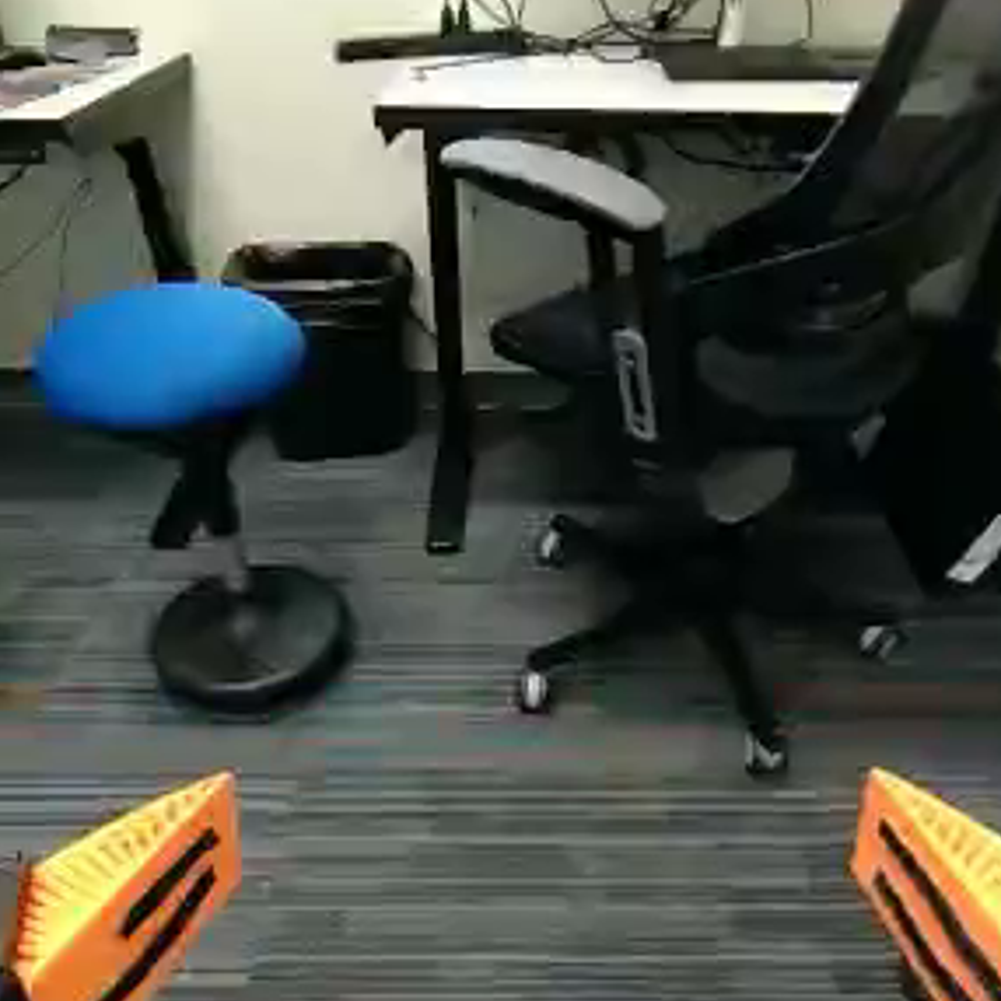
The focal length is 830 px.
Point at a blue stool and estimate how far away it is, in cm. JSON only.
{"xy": [162, 362], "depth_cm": 96.3}
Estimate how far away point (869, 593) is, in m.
1.560
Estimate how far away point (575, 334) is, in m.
1.111
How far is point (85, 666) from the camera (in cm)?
140.5
